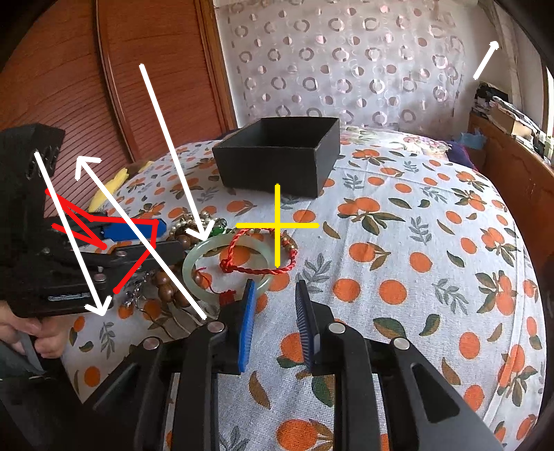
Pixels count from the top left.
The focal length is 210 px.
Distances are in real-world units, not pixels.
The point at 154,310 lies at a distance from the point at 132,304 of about 2.8 cm.
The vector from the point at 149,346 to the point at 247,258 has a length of 11.9 cm.
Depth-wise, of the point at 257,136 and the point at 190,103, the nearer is the point at 257,136.
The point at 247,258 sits 17.5 cm from the camera.
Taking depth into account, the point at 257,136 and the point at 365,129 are 112.1 cm apart.
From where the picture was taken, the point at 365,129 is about 112.4 cm away.
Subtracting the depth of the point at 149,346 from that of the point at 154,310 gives 8.6 cm.
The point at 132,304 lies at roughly 15.1 cm from the camera.
